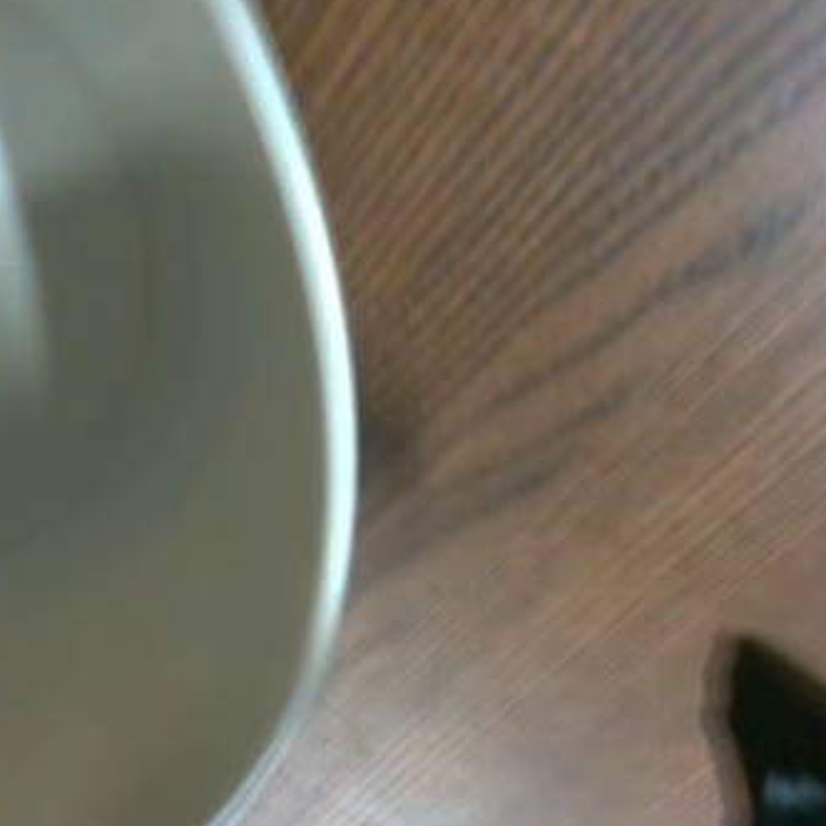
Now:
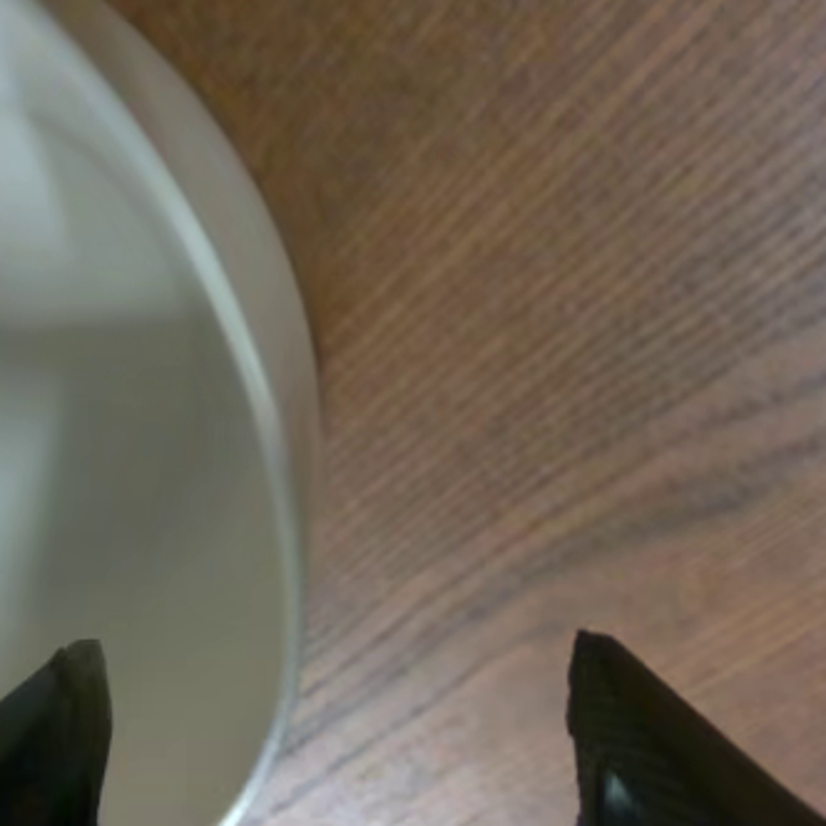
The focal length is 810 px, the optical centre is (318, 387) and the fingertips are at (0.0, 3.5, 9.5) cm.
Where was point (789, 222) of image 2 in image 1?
[528, 186]
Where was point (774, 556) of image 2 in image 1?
[592, 523]
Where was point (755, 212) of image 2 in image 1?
[492, 182]
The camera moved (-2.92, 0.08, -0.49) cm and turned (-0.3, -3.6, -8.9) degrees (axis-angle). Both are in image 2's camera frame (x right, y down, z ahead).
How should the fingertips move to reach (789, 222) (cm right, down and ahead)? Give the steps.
Match in image 1: (528, 186)
Lens distortion: small
With the camera's turn undone = (528, 186) rotated by (0.3, 3.6, 8.9) degrees = (613, 217)
Shift in x = 613 - 789 = -176 px
Pixels from centre = 613 - 318 = 295 px
Depth = (focal length * move right - pixels from centre * move ahead) / shift = (810 * (-2.92) - 295 * (-0.49)) / (-176) = (-2365.2 - (-144.55)) / (-176) = -2220.65 / (-176) = 12.6 cm
Right of the camera = (x - centre x) * depth / focal length = (789 - 318) * 12.6 / 810 = 7.3 cm
Down from the camera = (y - centre y) * depth / focal length = (222 - 387) * 12.6 / 810 = -2.6 cm
From the fingertips = (right, down, depth) - fingertips = (7.3, -2.6, 12.6) - (0.0, 3.5, 9.5) = (7.3, -6.1, 3.1) cm
If I closed now, would that point be between the fingertips? no
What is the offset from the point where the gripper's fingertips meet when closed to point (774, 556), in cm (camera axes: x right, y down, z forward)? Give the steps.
Match in image 1: (592, 523)
Lens distortion: small
With the camera's turn undone = (592, 523) rotated by (0.3, 3.6, 8.9) degrees = (625, 567)
Shift in x = 625 - 774 = -149 px
Pixels from centre = 625 - 318 = 307 px
Depth = (focal length * move right - pixels from centre * move ahead) / shift = (810 * (-2.92) - 307 * (-0.49)) / (-149) = (-2365.2 - (-150.43)) / (-149) = -2214.77 / (-149) = 14.9 cm
Right of the camera = (x - centre x) * depth / focal length = (774 - 318) * 14.9 / 810 = 8.4 cm
Down from the camera = (y - centre y) * depth / focal length = (556 - 387) * 14.9 / 810 = 3.1 cm
From the fingertips = (right, down, depth) - fingertips = (8.4, 3.1, 14.9) - (0.0, 3.5, 9.5) = (8.4, -0.4, 5.4) cm
If I closed now, would that point be between the fingertips? no
